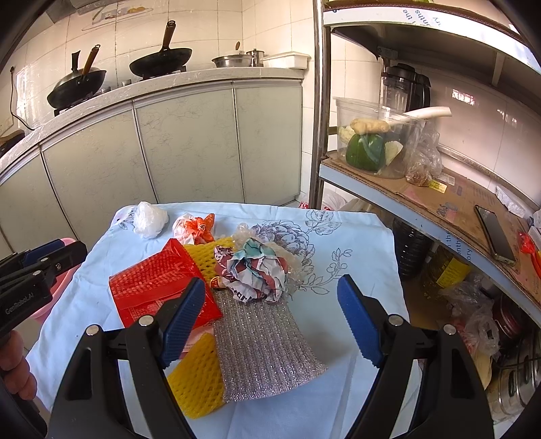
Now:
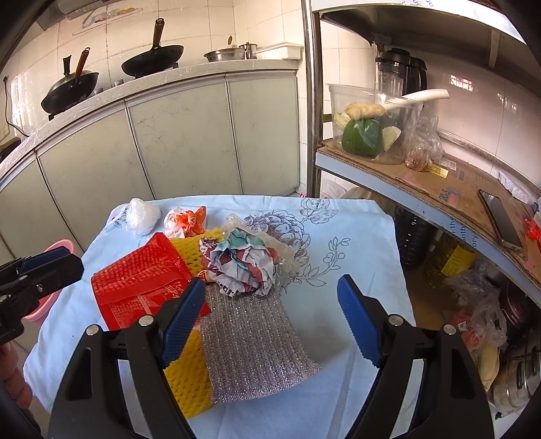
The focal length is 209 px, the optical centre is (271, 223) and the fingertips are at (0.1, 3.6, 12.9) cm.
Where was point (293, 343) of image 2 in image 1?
[302, 346]
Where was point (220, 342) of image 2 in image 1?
[233, 345]
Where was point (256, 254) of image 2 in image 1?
[269, 263]
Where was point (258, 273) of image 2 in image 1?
[271, 281]
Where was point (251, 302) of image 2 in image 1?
[261, 307]
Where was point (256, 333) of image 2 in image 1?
[267, 336]
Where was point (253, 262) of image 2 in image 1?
[266, 271]
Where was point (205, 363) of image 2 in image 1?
[218, 364]
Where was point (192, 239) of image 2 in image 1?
[205, 246]
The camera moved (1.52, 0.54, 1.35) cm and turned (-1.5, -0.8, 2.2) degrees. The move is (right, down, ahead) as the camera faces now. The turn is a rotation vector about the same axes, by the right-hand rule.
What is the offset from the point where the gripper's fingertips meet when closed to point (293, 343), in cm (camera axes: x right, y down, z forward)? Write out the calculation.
Match in image 1: (302, 346)
Lens distortion: too large to triangulate
Depth by eye ≈ 14.8 cm
Right of the camera ≈ 1.8 cm
Down from the camera ≈ 9.7 cm
From the fingertips = (right, down, depth) − fingertips = (1.8, 9.7, 14.8) − (0.1, 3.6, 12.9) = (1.7, 6.1, 1.9) cm
Would closing now pinch that exact spot? no
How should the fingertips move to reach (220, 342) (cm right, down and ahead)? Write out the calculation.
Match in image 1: (233, 345)
Lens distortion: too large to triangulate
Depth by eye ≈ 14.7 cm
Right of the camera ≈ -4.2 cm
Down from the camera ≈ 9.8 cm
From the fingertips = (right, down, depth) − fingertips = (-4.2, 9.8, 14.7) − (0.1, 3.6, 12.9) = (-4.3, 6.2, 1.8) cm
Would closing now pinch that exact spot? no
